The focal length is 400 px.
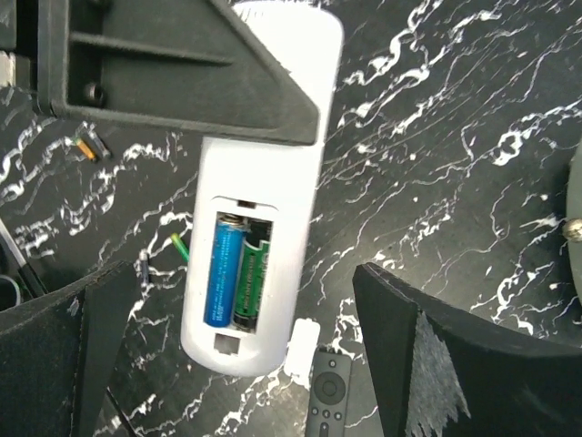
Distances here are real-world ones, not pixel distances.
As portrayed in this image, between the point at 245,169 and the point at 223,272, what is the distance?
0.039 m

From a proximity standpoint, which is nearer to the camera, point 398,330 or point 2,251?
point 398,330

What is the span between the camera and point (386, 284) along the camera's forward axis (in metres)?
0.115

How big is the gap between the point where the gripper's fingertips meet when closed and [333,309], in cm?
30.2

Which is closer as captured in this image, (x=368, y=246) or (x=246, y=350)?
(x=246, y=350)

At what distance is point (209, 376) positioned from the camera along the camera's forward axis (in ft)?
1.435

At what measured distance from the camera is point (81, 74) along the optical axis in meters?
0.116

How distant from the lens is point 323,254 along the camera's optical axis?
0.446 m

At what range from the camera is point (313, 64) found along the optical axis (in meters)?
0.131

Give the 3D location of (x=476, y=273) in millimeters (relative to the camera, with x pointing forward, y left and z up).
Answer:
(418, -190, -57)

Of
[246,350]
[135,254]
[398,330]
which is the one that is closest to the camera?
[398,330]

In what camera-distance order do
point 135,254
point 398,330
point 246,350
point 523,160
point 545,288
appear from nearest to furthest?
point 398,330 < point 246,350 < point 545,288 < point 523,160 < point 135,254

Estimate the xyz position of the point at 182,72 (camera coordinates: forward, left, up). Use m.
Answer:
(0.125, 0.035, 0.047)

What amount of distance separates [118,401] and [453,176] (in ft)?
1.510

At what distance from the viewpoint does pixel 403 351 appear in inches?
3.98

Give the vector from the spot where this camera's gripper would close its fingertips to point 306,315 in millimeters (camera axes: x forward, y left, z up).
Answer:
(287, -34, -87)

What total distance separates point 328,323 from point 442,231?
156mm

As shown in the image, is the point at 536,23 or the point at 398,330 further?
the point at 536,23

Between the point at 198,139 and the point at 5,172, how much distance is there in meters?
0.297

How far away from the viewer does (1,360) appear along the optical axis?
0.226 feet

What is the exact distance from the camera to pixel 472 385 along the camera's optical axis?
0.070 metres

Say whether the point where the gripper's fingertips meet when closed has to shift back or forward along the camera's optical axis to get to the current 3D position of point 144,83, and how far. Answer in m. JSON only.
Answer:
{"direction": "back", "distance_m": 0.023}

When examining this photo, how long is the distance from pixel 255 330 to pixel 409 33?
1.482ft

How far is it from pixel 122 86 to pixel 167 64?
0.056ft

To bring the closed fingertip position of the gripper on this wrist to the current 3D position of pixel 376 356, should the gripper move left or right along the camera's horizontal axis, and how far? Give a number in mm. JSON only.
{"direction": "right", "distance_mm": 45}

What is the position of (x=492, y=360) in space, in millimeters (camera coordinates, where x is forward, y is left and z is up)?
(64, -32, -22)

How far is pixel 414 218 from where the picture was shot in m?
0.438
